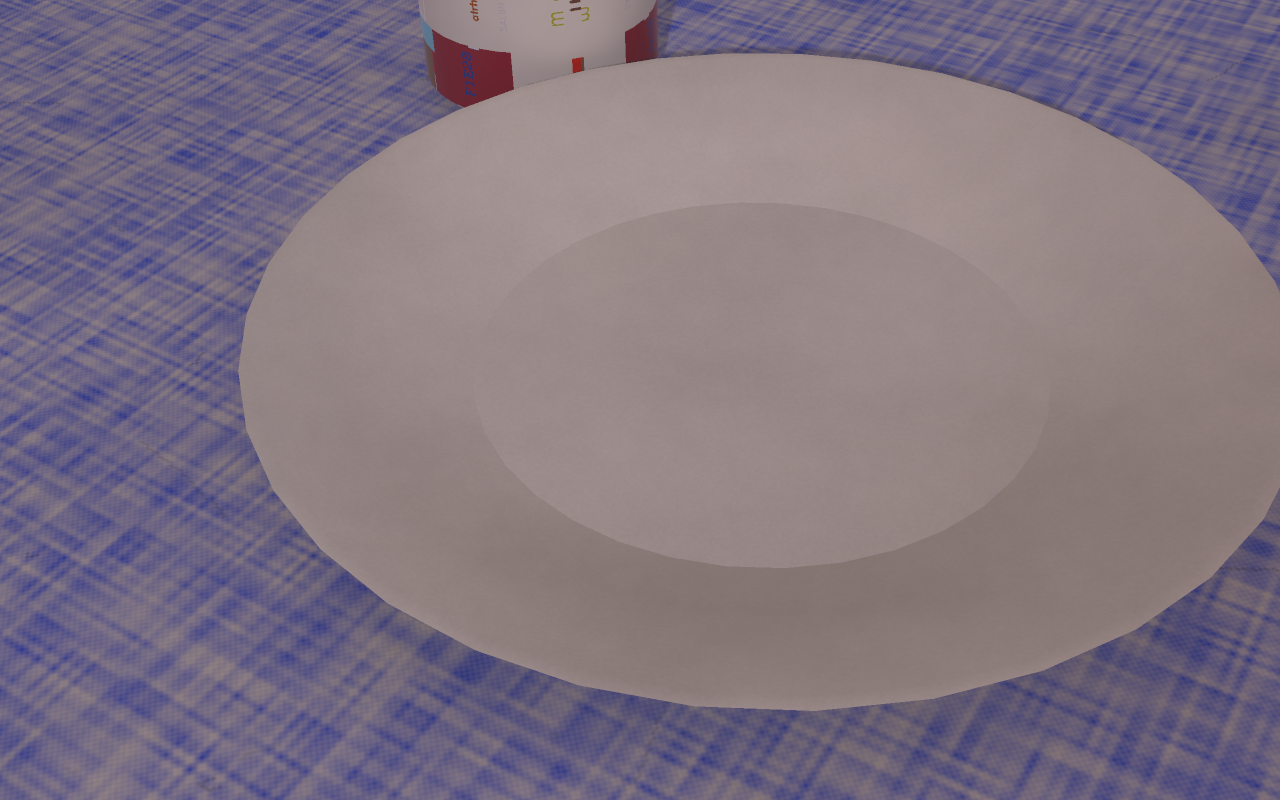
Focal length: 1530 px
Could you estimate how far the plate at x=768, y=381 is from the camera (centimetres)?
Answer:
around 33.5 centimeters
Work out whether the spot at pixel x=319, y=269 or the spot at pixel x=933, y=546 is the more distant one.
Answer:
the spot at pixel x=319, y=269
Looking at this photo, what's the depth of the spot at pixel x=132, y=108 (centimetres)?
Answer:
around 44.2 centimeters
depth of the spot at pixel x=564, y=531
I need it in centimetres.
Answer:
around 29.9 centimeters
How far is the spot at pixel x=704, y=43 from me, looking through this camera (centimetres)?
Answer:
around 46.4 centimeters
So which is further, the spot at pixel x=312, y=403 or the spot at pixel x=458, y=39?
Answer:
the spot at pixel x=458, y=39
